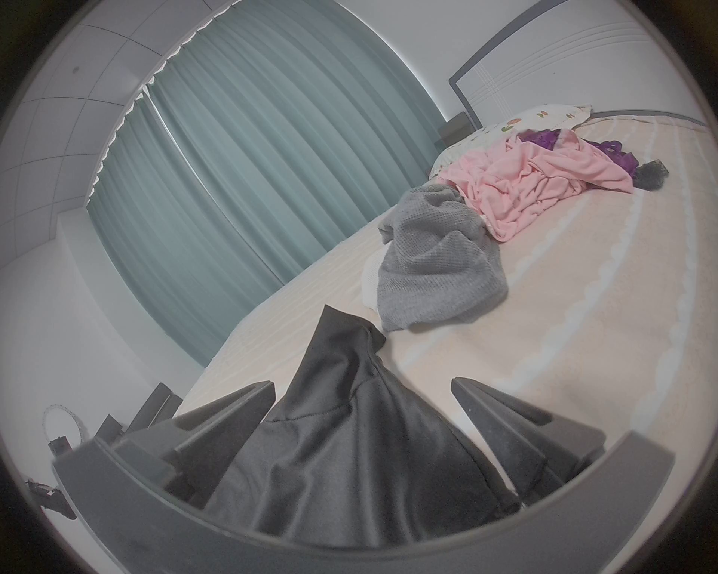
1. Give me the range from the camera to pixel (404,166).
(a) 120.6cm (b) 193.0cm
a
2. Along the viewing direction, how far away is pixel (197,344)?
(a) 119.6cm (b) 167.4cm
b
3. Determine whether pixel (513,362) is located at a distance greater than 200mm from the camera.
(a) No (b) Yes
a
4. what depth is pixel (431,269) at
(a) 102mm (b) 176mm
b
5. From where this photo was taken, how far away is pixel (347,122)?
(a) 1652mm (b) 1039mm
b
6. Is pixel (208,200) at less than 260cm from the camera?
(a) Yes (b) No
a
